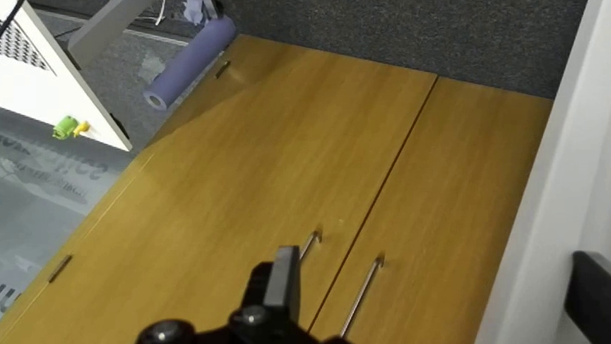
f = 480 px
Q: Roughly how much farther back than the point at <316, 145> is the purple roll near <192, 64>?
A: 0.31 m
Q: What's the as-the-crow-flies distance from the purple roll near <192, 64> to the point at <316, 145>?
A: 0.68 m
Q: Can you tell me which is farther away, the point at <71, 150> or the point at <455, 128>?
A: the point at <71, 150>
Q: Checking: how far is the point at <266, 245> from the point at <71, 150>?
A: 1.15 m
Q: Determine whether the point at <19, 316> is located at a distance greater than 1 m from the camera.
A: yes
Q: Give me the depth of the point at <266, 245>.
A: 1.49 m
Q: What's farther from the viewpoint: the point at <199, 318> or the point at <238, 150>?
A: the point at <238, 150>
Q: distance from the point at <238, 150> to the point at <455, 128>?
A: 0.76 m
